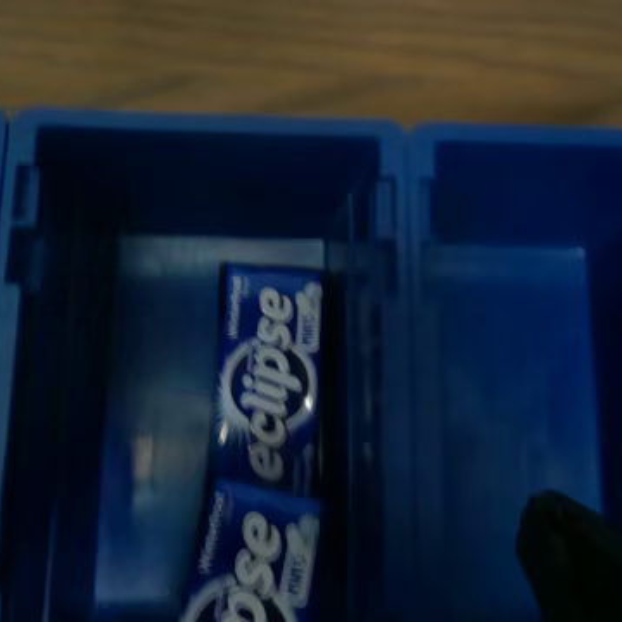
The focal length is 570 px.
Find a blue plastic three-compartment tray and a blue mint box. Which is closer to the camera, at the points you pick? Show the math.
Blue plastic three-compartment tray: pixel (47, 208), depth: about 14.6 cm
Blue mint box: pixel (270, 361), depth: about 18.7 cm
Compare the depths: 14.6 < 18.7
Closer to the camera: blue plastic three-compartment tray
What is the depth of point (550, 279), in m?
0.218
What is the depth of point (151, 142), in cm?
14.7
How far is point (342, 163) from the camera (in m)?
0.156
